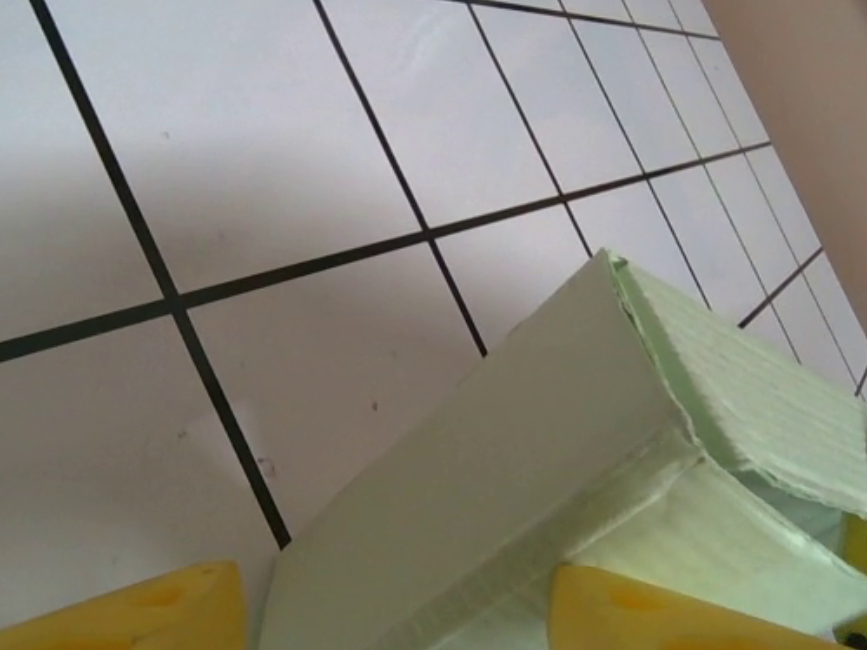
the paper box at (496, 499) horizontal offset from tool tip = right: 1.5 centimetres
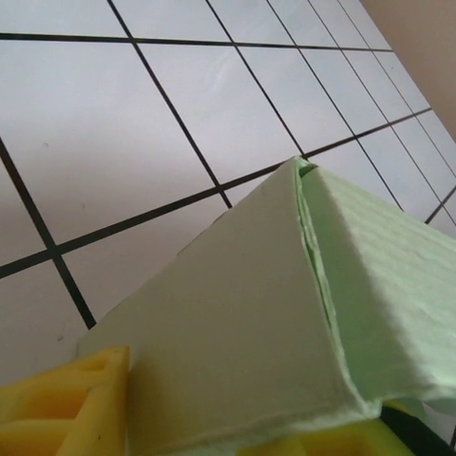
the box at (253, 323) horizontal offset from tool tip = right: 1.3 centimetres
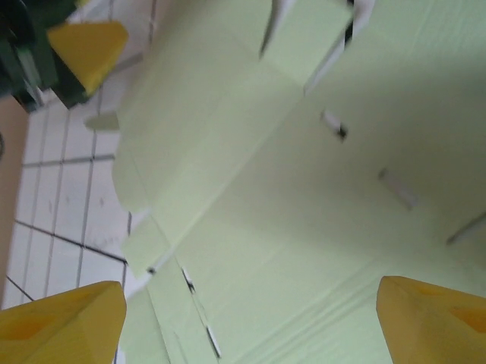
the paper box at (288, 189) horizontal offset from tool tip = right: 2.3 centimetres
